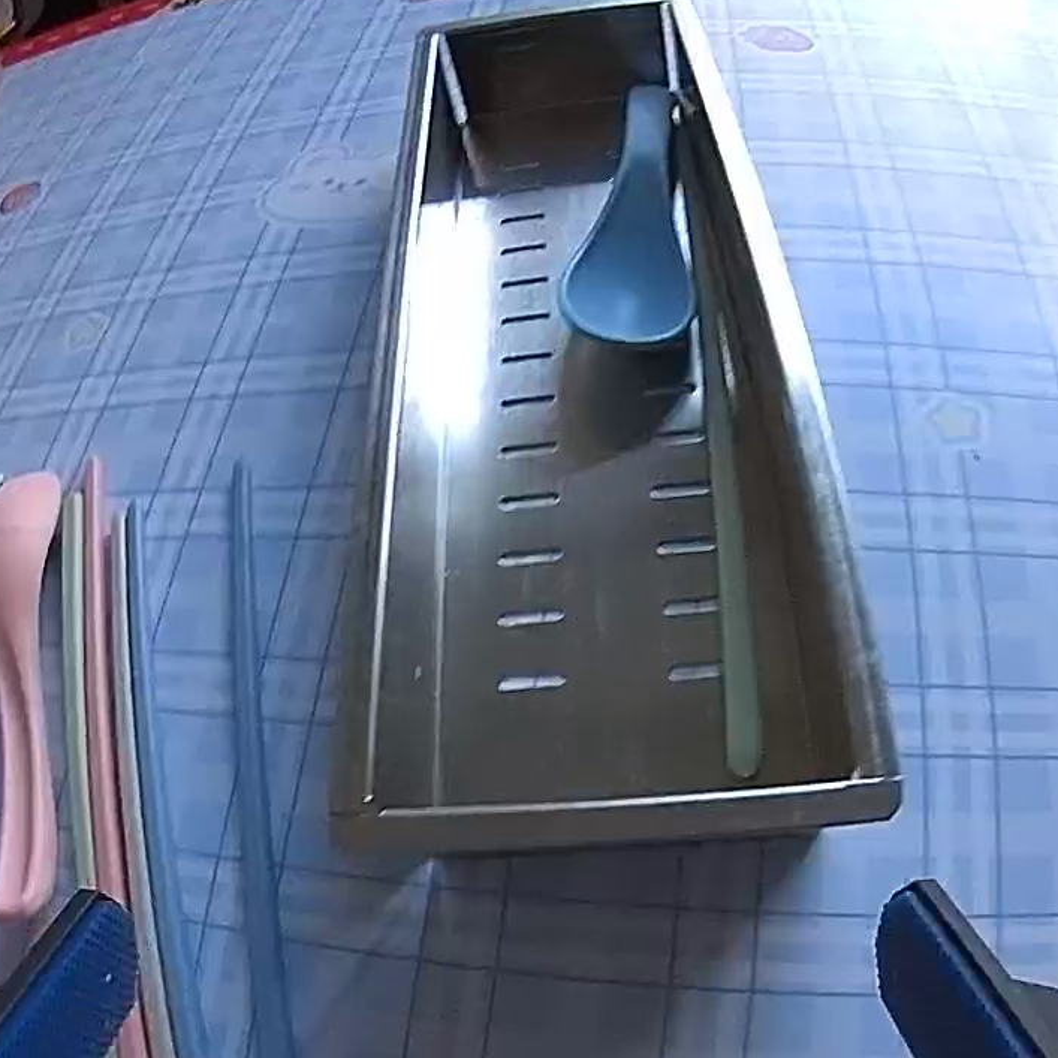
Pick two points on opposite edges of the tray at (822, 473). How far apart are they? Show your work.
True span ~ 9.6 cm
Edge pixels: (368, 437), (825, 409)
Span in the image = sqrt((825 - 368)**2 + (437 - 409)**2) = 458 px
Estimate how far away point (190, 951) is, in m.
0.192
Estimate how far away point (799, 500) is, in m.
0.177
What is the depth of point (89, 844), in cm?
20.2
